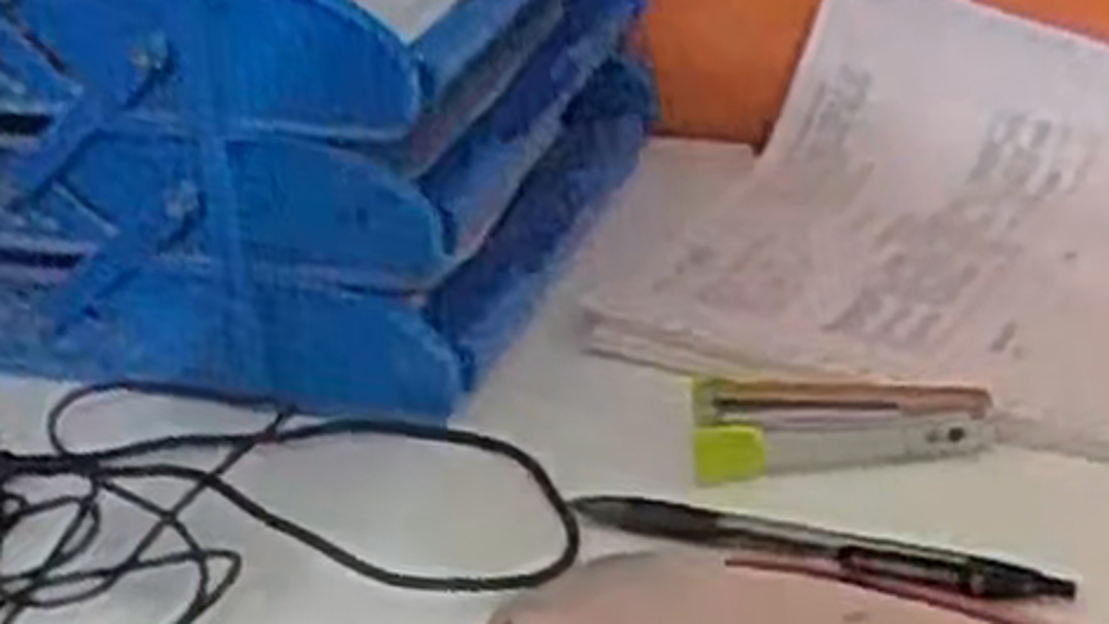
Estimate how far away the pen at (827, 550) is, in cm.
54.0
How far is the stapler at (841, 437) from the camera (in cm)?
58.8
